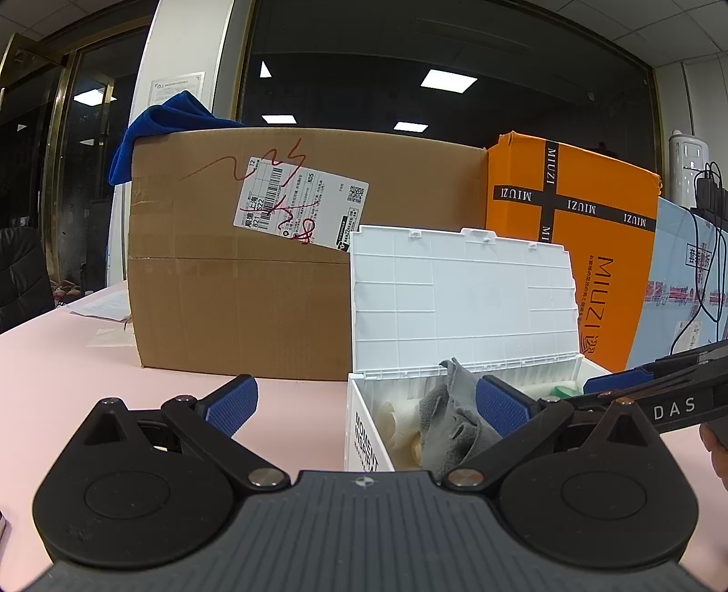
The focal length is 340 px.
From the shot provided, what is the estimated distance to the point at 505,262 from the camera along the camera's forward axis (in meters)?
0.258

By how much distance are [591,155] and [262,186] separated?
341 millimetres

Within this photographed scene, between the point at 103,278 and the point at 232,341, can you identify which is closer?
the point at 232,341

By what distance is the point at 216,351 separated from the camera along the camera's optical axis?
0.369m

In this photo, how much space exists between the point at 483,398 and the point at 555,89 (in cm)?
426.1

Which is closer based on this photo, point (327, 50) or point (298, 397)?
point (298, 397)

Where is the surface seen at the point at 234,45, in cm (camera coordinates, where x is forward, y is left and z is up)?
(139.8, 72.4, 138.3)

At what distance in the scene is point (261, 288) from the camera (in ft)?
1.158

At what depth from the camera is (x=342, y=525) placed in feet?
0.158

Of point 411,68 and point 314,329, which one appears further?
point 411,68

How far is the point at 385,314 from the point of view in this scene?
227 millimetres

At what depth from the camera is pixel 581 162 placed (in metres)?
0.270

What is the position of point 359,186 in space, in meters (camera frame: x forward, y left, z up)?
(0.339, 0.006, 0.114)

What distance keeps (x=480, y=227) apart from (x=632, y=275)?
19.0 centimetres

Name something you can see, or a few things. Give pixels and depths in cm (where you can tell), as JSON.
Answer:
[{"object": "pink table", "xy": [68, 364]}, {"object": "cardboard box", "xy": [237, 292], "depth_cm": 35.1}]

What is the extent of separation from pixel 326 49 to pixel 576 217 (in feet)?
11.417

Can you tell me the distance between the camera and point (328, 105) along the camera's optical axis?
3394 millimetres

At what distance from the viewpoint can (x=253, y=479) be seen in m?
0.060
